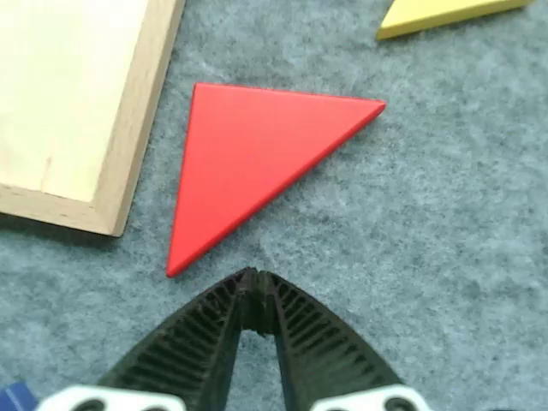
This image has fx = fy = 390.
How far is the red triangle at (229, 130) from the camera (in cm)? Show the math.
Real span ~ 4.6 cm
Edges: (194, 86), (278, 192)
Apparent span = sqrt((278 - 194)**2 + (192 - 86)**2) = 135 px
Depth = focal length * real span / apparent span = 390 * 4.6 / 135 = 13.3 cm
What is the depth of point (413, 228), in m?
0.138
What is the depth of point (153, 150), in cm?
13.6
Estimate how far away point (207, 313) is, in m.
0.101
